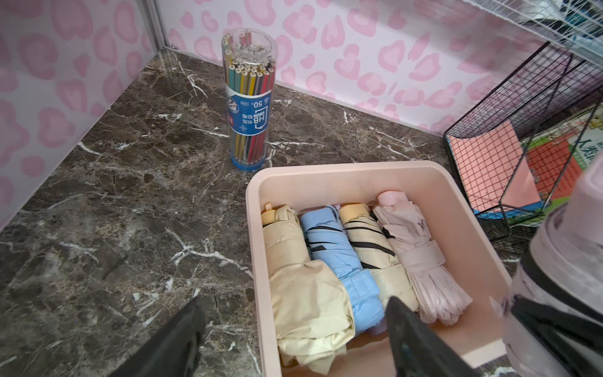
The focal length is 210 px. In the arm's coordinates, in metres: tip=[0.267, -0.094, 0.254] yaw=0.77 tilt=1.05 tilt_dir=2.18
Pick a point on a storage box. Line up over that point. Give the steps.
Storage box: at (342, 170)
Spot straight below the gripper: (262, 316)
Offset right in the image ~ 0.088 m
Offset up in the image ~ 0.153 m
Image right, in the arm's axes = (cos(yaw), sin(yaw)) = (cos(0.77), sin(0.77)) = (0.718, 0.696)
Image up, in the arm's axes = (-sin(yaw), cos(yaw)) = (-0.696, 0.718)
Move = offset right * image right + offset up * image up = 0.088 * (0.718, 0.696) + 0.153 * (-0.696, 0.718) = (-0.043, 0.171) m
Target = tip + move = (0.267, -0.094) + (-0.043, 0.171) = (0.224, 0.077) m
Distance to move = sqrt((-0.043)**2 + 0.171**2) = 0.176 m
Already lined up (within 0.02 m)? 0.176 >= 0.02, so no
